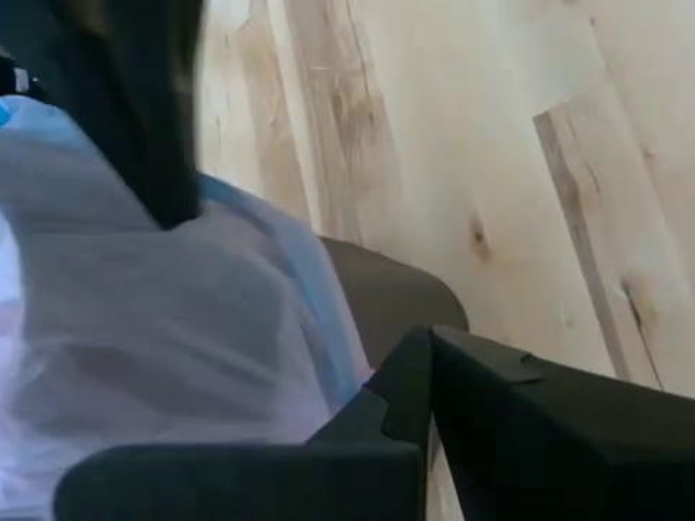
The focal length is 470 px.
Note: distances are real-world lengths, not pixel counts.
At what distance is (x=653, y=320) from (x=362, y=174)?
205mm

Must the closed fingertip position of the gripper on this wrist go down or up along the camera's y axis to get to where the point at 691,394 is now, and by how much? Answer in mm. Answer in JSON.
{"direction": "down", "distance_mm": 43}

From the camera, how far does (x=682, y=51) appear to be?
0.21m

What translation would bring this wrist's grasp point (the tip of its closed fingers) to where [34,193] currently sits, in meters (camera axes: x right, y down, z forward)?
(-0.106, -0.038, 0.029)

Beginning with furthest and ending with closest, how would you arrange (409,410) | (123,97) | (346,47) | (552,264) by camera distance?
(346,47) > (552,264) > (123,97) > (409,410)

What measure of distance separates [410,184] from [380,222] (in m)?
0.03

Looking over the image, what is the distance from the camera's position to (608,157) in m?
0.23

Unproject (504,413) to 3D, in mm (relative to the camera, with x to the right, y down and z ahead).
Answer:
(22, 21, 64)

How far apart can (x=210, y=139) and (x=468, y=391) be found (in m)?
0.44

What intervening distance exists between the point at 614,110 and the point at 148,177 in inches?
8.87

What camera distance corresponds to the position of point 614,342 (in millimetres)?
225

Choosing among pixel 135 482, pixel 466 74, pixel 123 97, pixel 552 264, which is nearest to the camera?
pixel 135 482

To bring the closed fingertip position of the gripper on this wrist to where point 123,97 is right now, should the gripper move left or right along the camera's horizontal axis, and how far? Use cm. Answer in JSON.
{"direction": "left", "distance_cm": 6.9}

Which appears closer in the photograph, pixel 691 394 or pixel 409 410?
pixel 409 410

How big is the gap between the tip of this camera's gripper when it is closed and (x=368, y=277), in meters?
0.20

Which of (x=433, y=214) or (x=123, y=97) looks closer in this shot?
(x=123, y=97)

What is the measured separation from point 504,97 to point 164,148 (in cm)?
21.8

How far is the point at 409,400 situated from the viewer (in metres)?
0.07

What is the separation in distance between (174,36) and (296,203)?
27.1 cm

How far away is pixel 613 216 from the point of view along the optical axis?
0.23m

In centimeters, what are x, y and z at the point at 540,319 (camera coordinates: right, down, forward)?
(10.6, 3.2, 24.9)

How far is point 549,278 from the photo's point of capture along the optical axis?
248 mm

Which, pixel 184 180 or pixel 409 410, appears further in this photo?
pixel 184 180

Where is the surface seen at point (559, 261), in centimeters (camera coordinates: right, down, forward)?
(11.5, 0.0, 24.5)

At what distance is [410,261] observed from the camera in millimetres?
307

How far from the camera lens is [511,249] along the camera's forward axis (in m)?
0.26

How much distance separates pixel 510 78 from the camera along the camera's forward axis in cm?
26.9
